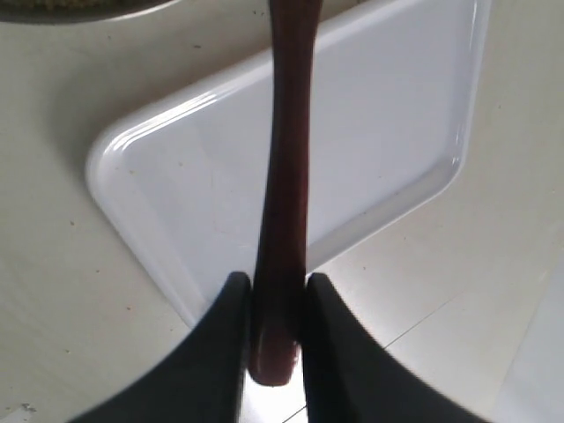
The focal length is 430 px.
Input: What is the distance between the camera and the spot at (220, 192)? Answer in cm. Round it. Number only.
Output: 27
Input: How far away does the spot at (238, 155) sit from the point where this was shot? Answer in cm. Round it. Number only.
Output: 26
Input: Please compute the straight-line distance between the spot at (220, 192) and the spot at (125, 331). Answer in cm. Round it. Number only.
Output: 12
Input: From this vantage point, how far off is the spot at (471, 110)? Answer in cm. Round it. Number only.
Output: 34
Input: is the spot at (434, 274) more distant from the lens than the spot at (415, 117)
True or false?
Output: true
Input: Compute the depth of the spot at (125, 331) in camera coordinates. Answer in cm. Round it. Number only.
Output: 29
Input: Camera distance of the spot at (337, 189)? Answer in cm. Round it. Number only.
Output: 32
